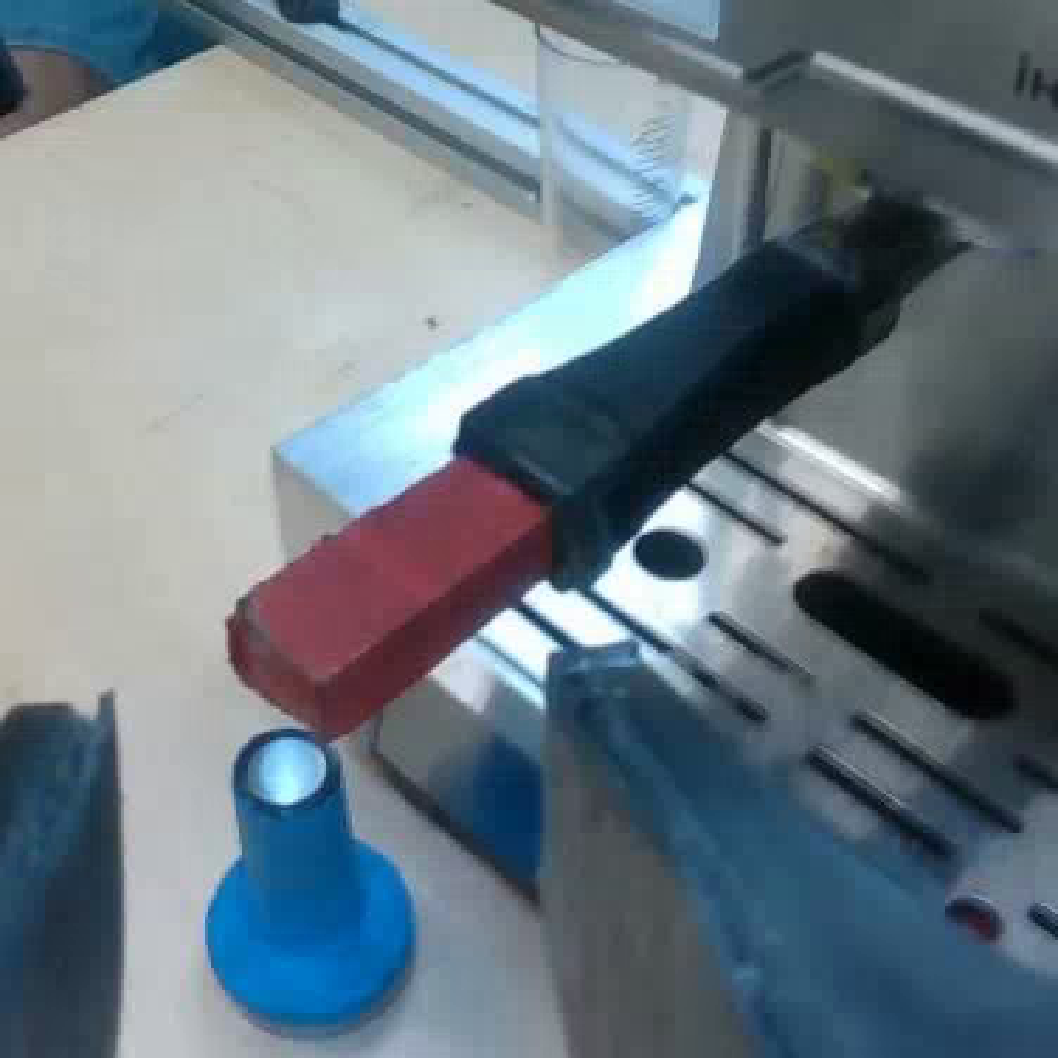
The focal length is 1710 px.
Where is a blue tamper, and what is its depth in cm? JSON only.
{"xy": [310, 915], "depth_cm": 39.3}
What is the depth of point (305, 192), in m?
0.682
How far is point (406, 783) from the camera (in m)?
0.455
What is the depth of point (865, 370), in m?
0.433
